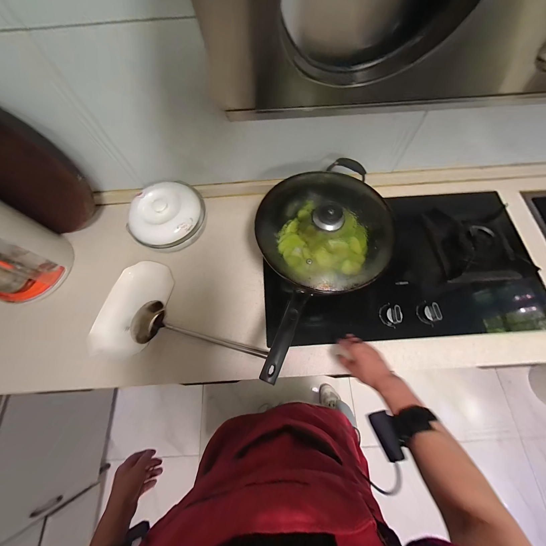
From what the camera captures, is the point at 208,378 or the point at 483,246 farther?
the point at 483,246

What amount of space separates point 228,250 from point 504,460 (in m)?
1.659

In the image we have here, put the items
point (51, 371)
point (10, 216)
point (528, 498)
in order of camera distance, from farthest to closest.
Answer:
point (528, 498)
point (51, 371)
point (10, 216)

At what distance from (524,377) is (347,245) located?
4.317ft

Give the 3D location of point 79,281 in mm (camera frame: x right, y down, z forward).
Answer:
(-719, 32, 868)

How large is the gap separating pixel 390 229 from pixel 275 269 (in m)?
0.265

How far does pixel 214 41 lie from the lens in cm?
59.4

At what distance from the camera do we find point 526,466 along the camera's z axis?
1.083 meters

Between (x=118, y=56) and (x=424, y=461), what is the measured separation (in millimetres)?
896

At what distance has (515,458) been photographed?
1.113 metres

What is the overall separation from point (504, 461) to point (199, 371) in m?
1.571

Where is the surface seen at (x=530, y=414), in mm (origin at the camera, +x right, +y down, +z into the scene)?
(1228, 673, 1117)

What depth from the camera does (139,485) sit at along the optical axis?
472 millimetres

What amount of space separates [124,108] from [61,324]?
782mm

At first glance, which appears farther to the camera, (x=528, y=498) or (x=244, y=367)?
(x=528, y=498)

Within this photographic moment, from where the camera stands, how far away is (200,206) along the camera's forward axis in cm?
68.6

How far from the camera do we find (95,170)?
67.7cm

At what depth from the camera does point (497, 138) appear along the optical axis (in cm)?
83.5

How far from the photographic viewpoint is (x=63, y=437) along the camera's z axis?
2.757ft

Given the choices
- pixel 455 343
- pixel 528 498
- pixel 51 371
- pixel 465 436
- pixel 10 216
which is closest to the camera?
pixel 455 343

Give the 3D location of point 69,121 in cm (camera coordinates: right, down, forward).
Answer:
(-48.7, -36.2, 55.9)

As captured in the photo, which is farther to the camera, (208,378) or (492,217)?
(492,217)

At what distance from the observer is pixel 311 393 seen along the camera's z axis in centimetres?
120.2
